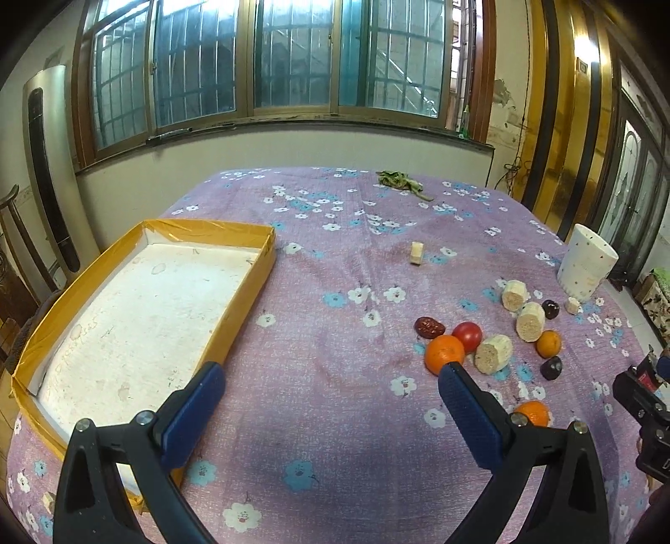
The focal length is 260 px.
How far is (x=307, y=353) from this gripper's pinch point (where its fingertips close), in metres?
0.089

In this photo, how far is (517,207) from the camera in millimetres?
555

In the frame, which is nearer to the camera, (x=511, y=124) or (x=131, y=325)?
(x=131, y=325)

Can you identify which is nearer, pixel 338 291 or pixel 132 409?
pixel 132 409

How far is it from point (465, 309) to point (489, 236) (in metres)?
0.239

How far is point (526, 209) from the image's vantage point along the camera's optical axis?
55.2cm

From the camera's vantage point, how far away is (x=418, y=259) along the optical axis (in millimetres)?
308

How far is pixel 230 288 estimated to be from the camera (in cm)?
27.2

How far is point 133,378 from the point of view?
0.171 metres

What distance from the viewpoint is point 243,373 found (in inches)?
7.74

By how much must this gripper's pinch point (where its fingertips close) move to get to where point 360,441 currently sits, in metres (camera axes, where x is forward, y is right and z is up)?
(0.026, 0.021, -0.072)

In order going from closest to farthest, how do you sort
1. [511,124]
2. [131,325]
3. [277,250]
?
[131,325], [277,250], [511,124]

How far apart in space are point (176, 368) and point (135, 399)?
50 mm

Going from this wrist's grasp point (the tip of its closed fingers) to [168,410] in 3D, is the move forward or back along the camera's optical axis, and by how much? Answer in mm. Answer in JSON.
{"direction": "back", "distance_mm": 64}

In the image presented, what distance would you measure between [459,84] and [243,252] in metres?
1.589

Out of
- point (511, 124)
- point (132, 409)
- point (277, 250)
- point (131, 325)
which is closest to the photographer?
point (132, 409)

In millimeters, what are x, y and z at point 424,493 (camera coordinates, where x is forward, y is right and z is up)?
(123, 63, -138)

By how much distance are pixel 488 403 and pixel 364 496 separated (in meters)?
0.114

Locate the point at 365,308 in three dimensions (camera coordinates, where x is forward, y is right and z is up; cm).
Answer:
(25.6, 3.5, -2.0)

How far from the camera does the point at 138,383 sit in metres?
0.168

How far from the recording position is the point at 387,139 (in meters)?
1.129

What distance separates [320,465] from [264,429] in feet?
0.157

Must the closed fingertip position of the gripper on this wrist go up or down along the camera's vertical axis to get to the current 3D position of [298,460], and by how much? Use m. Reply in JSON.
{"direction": "down", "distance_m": 0.081}

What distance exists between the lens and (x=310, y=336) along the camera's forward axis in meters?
0.229

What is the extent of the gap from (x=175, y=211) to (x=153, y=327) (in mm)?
320

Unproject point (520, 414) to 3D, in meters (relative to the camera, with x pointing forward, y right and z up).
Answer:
(0.062, 0.064, -0.043)

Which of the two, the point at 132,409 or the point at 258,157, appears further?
the point at 258,157
